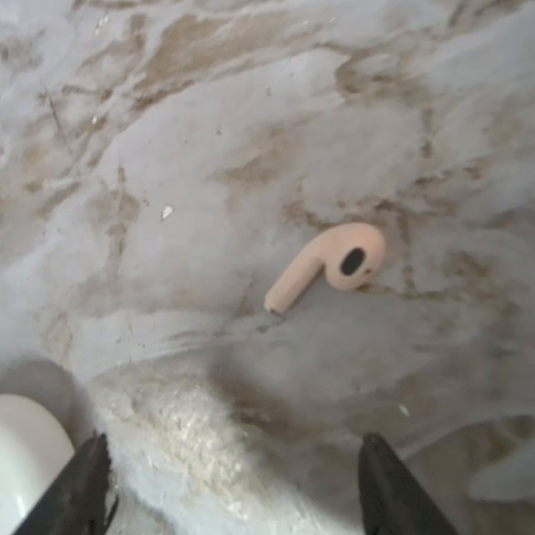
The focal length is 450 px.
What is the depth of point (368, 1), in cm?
11.4
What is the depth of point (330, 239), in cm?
11.2
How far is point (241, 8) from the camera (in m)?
0.125
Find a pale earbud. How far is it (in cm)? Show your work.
Pixel: (349, 250)
Opposite edges: (277, 280), (385, 243)
Span in pixels = √((385 − 277)² + (280 − 243)²) = 114 px
True span ≈ 2.8 cm
Distance = focal length × true span / span in pixels = 450 × 2.8 / 114 = 11.1 cm
